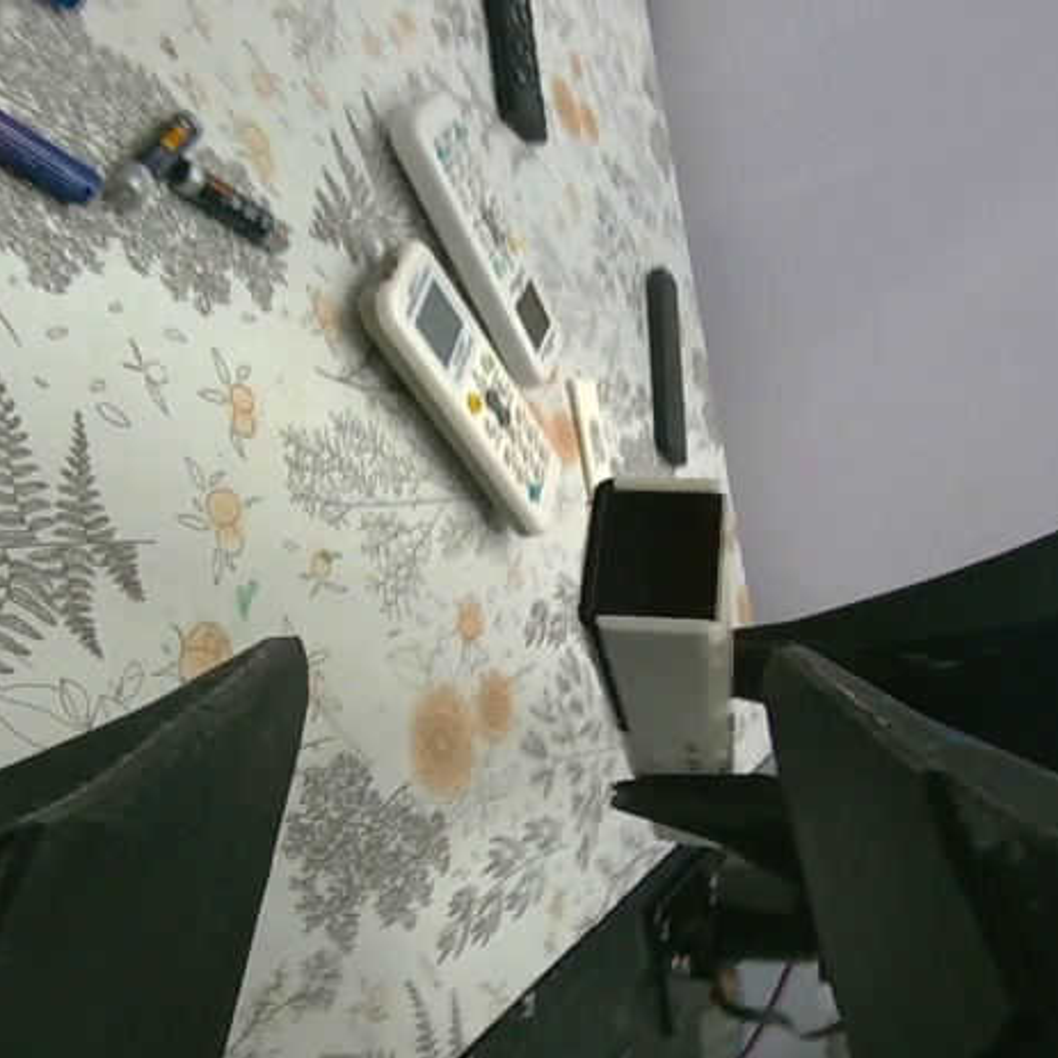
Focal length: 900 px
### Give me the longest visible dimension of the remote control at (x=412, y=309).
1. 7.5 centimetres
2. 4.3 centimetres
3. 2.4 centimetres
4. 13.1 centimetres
4.

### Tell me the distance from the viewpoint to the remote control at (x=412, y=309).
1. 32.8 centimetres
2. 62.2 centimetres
1.

